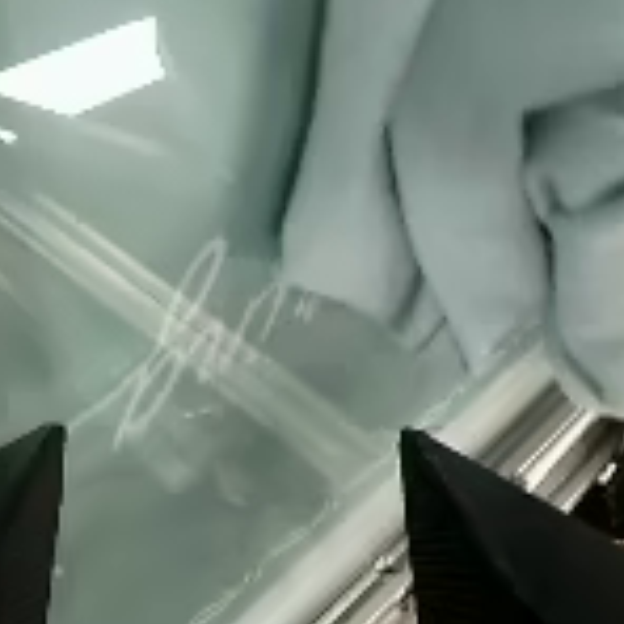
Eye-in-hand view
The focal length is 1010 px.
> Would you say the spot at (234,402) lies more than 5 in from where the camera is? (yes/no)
yes
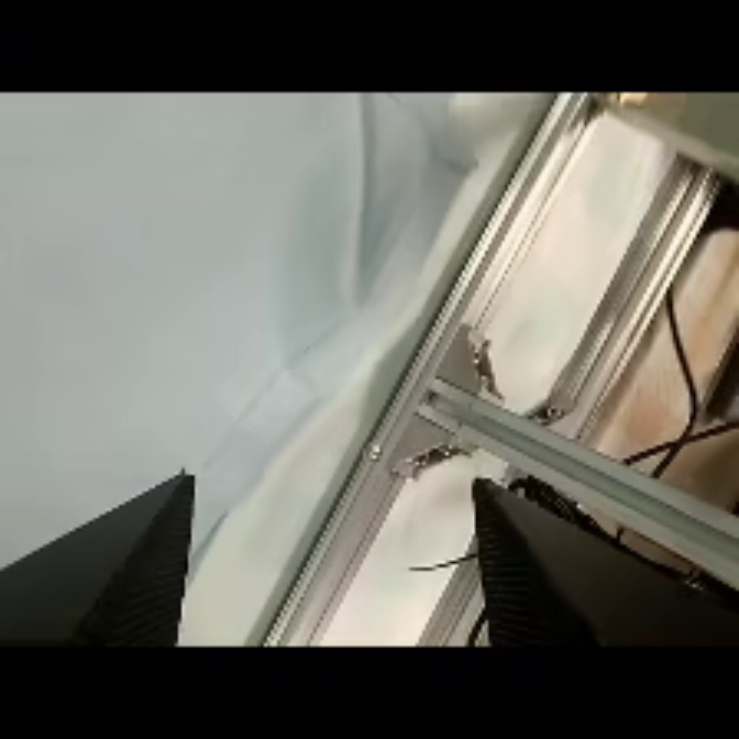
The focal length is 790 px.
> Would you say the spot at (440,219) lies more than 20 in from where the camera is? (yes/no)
no
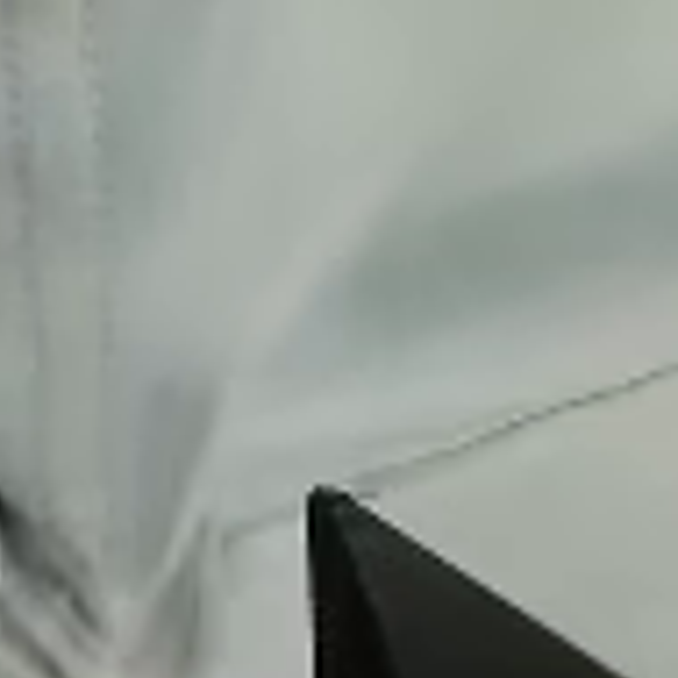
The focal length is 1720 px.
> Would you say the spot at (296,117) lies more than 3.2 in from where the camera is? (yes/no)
yes
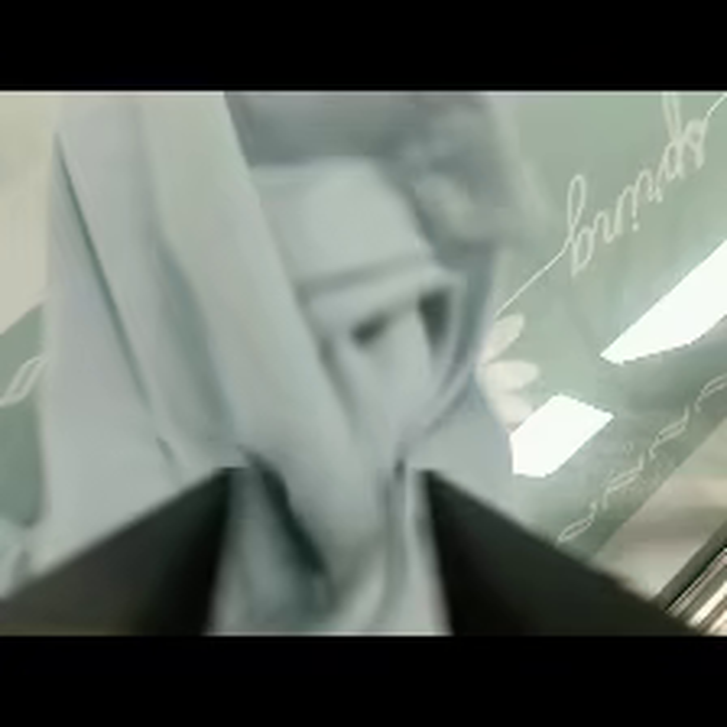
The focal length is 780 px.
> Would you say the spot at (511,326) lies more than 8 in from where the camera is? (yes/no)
yes
